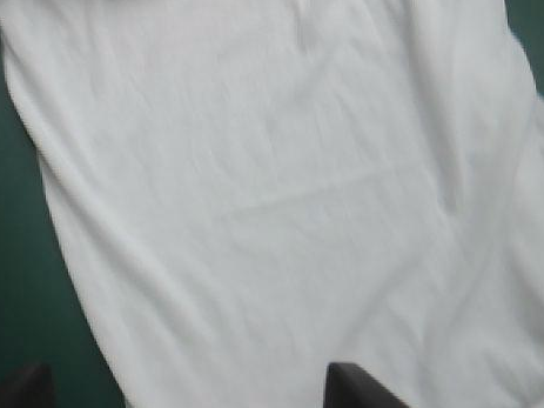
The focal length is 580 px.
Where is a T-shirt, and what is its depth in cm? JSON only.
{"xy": [286, 232], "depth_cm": 36.4}
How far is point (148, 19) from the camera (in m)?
0.385
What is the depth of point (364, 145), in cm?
38.1
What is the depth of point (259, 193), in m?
0.366
